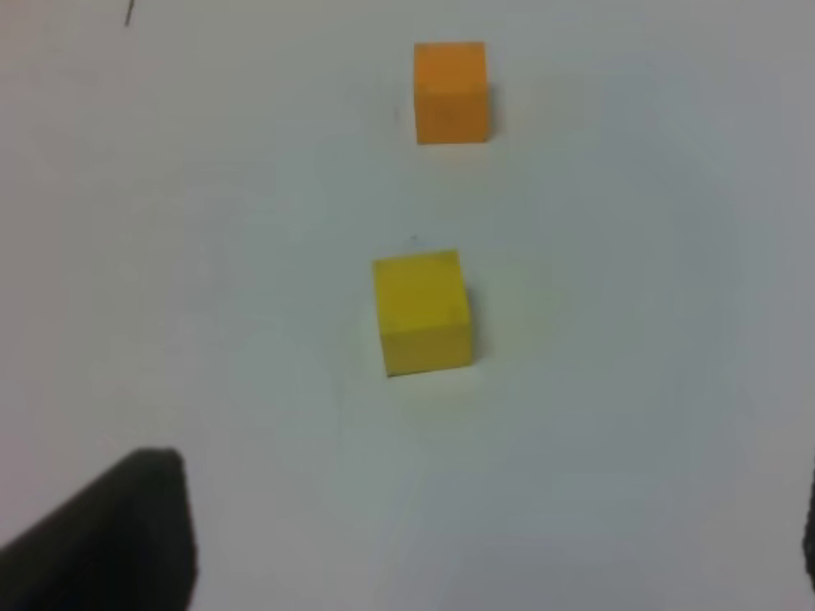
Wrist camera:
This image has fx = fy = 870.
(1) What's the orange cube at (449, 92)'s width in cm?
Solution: About 4.0 cm
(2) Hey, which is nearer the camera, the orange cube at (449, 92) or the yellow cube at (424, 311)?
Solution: The yellow cube
